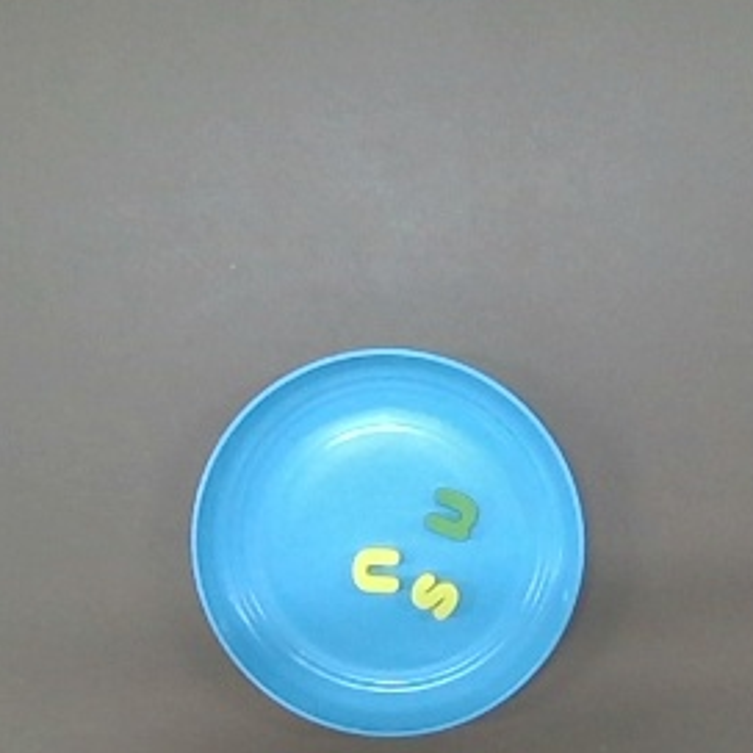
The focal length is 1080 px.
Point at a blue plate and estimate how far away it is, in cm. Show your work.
Pixel: (386, 516)
Endpoints: (192, 542), (582, 542)
Size in pixels = 582 - 192 = 390 px
Actual size ≈ 19.7 cm
Depth = focal length · actual size / size in pixels = 1080 · 19.7 / 390 = 54.6 cm
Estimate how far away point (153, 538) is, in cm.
56.6
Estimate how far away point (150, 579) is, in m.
0.57
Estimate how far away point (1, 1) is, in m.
0.53
